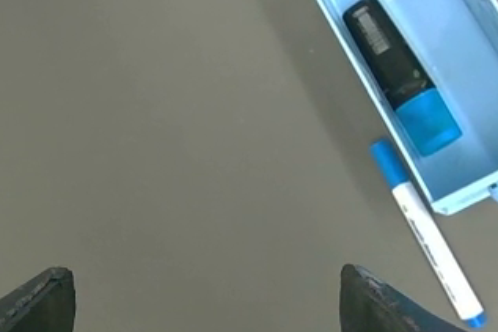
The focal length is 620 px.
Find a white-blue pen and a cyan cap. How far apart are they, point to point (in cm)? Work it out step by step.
White-blue pen: at (431, 239), depth ~ 36.3 cm
Cyan cap: at (428, 121), depth ~ 35.7 cm
Difference across the image ~ 6.9 cm
Depth difference = 36.3 - 35.7 = 0.6 cm
Total distance = sqrt(difference across the image**2 + depth difference**2) = sqrt(6.9**2 + 0.6**2) = 6.9 cm
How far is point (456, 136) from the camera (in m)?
0.353
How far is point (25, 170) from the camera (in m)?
0.490
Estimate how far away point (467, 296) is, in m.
0.352
